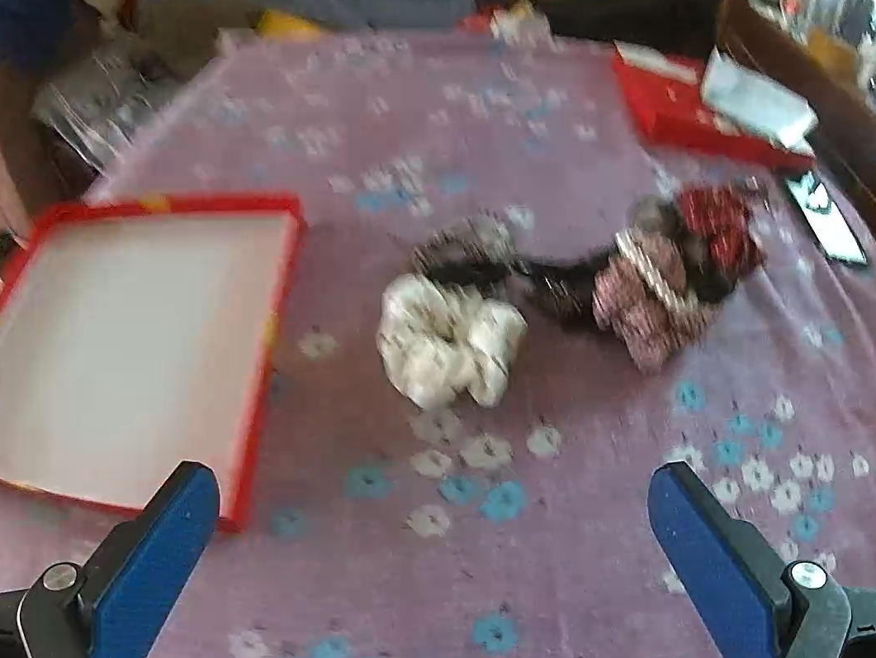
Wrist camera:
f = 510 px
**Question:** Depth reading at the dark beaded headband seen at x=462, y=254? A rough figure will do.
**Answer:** 39cm.

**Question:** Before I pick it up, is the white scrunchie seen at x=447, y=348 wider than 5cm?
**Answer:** Yes.

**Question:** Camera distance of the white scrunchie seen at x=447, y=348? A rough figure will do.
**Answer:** 29cm.

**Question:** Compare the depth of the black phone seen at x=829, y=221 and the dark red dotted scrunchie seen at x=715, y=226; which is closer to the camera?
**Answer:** The dark red dotted scrunchie.

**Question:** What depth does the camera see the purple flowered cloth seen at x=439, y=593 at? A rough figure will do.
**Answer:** 23cm.

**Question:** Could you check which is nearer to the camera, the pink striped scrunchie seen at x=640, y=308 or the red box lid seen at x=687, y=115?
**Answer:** The pink striped scrunchie.

